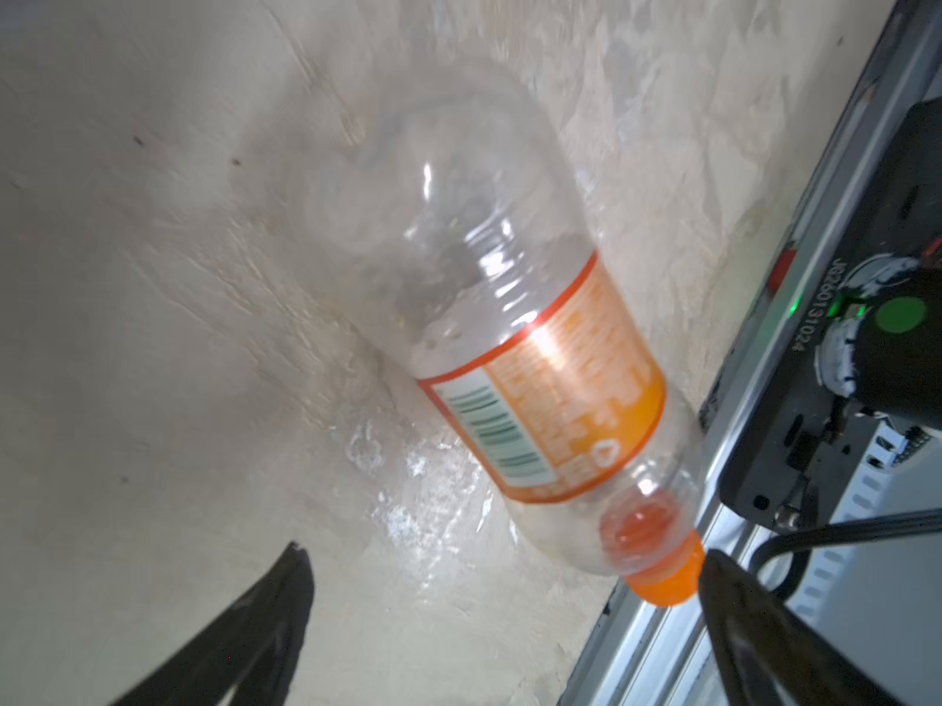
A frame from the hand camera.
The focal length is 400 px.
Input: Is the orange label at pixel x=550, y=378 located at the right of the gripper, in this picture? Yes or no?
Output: yes
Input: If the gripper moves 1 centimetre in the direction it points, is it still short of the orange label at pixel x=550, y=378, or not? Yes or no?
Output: yes
